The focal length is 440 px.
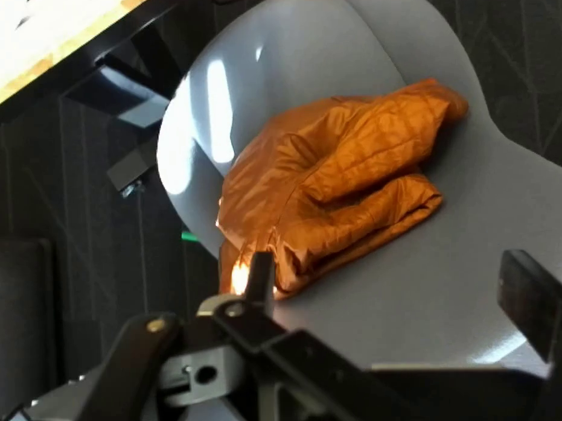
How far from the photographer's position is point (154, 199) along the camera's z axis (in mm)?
1490

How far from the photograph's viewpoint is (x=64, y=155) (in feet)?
5.140

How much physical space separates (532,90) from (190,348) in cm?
144.1

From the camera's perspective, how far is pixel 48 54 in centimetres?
70.9

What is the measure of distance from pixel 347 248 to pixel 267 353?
0.583m

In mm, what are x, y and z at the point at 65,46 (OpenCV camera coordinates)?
(-335, -257, 714)

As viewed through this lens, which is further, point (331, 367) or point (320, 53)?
point (320, 53)

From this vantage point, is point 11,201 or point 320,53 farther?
point 11,201

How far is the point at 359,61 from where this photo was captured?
94.7cm

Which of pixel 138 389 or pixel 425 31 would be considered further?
pixel 425 31

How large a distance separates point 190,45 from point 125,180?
49.7 centimetres

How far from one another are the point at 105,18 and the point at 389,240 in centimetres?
55.0

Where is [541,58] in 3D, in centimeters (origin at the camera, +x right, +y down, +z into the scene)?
(76.8, -44.8, 126.2)

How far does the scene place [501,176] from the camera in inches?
26.25

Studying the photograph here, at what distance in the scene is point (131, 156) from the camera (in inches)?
56.97

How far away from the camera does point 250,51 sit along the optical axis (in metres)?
0.975

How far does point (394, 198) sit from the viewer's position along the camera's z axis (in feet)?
2.118

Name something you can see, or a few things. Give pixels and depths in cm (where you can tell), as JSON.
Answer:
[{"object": "chair", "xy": [436, 281], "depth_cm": 55.3}, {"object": "jersey", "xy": [329, 172]}]
